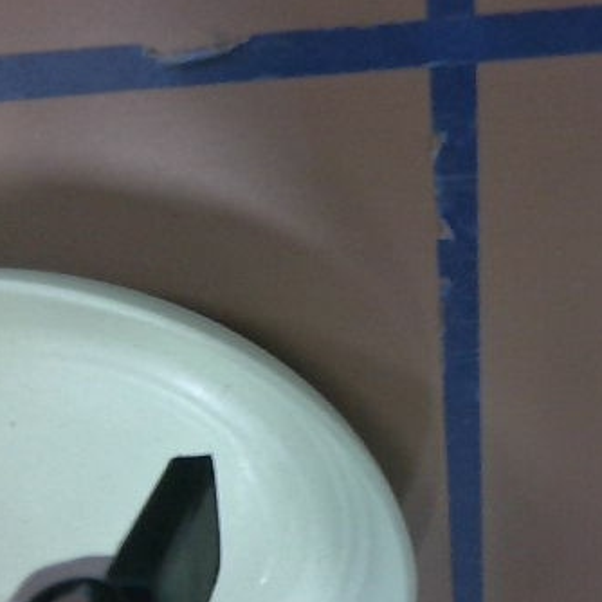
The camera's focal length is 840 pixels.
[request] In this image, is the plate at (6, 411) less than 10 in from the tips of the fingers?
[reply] Yes.
